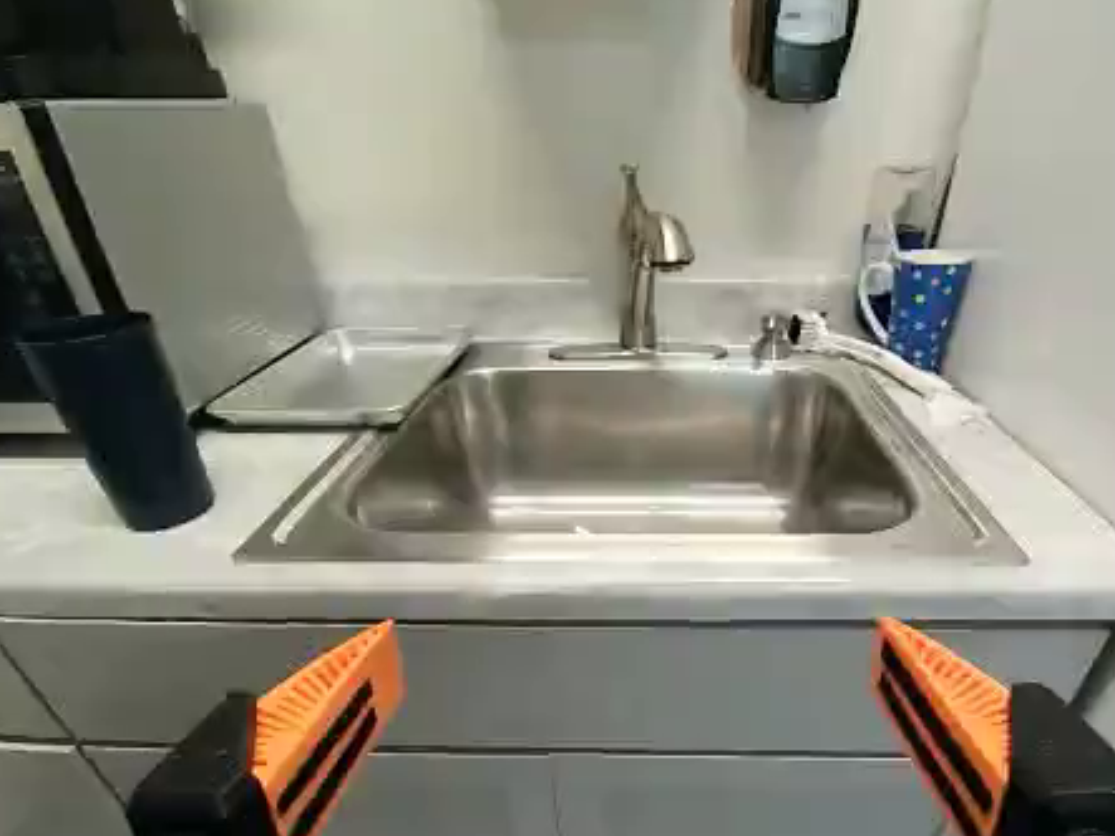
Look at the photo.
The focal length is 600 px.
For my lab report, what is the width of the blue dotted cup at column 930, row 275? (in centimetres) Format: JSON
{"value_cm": 7.7}
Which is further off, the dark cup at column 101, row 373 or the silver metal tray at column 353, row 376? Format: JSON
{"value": "silver metal tray"}
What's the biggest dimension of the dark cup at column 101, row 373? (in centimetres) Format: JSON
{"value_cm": 17.9}
